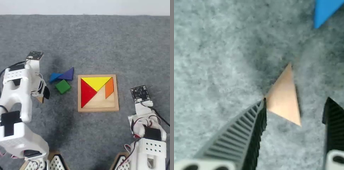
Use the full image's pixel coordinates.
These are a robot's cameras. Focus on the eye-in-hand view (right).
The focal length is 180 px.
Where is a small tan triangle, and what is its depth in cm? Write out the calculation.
Pixel: (284, 96)
Edges: (266, 99), (296, 94)
Apparent size = sqrt((296 - 266)^2 + (99 - 94)^2) = 30 px
True size ≈ 2.1 cm
Depth = focal length * true size / apparent size = 180 * 2.1 / 30 = 12.6 cm
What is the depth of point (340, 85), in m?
0.124
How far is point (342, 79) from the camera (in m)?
0.122
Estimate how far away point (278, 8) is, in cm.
10.2
